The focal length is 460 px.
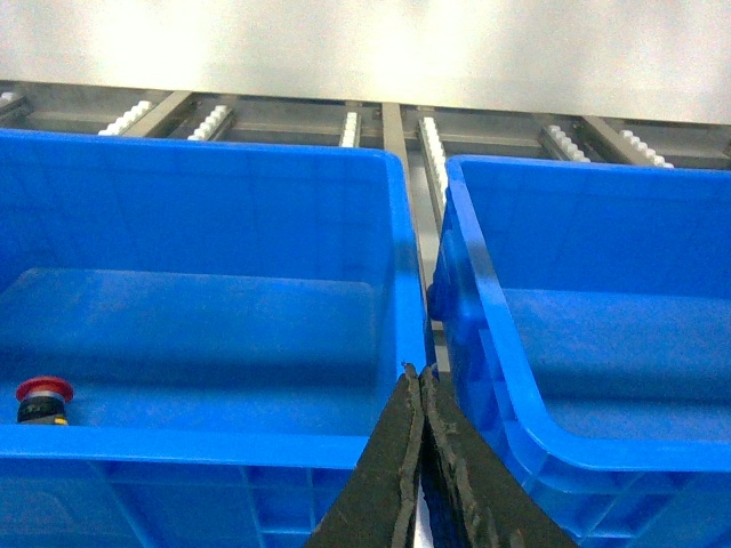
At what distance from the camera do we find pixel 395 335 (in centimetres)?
25.4

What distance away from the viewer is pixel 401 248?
0.323 m

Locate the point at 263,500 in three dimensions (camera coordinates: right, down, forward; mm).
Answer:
(-53, 103, 221)

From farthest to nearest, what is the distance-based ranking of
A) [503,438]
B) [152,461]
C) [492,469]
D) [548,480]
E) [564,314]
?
[564,314] → [503,438] → [548,480] → [152,461] → [492,469]

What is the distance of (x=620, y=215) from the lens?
0.476 m

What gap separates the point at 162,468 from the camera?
0.201 metres

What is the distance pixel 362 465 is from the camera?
0.236ft

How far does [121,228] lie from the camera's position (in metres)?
0.482

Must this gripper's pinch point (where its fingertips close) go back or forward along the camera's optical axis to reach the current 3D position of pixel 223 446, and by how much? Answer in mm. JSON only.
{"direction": "forward", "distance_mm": 89}

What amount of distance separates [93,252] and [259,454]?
0.422m

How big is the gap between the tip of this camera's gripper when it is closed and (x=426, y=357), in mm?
144

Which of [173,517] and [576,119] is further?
[576,119]

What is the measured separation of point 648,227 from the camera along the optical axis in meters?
0.487

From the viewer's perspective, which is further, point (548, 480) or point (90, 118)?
point (90, 118)

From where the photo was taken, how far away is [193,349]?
44.6 cm

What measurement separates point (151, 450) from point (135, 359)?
11.06 inches

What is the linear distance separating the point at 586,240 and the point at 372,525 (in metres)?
0.498

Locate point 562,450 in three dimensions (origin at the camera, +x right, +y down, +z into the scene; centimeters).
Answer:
(8.2, 7.1, 19.9)

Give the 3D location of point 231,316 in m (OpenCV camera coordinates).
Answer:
(-0.149, 0.031, 0.479)

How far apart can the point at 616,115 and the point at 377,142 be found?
52.7cm

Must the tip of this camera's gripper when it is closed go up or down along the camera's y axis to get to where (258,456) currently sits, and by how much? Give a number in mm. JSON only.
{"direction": "down", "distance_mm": 46}

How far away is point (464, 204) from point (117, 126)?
797 mm

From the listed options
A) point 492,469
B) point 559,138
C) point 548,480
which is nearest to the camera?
point 492,469

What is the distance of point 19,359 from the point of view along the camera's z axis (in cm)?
42.4

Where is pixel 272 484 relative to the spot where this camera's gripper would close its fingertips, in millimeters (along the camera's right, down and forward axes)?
(-55, 67, 107)

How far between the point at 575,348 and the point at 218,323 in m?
0.370

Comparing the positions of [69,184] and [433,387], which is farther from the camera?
[69,184]
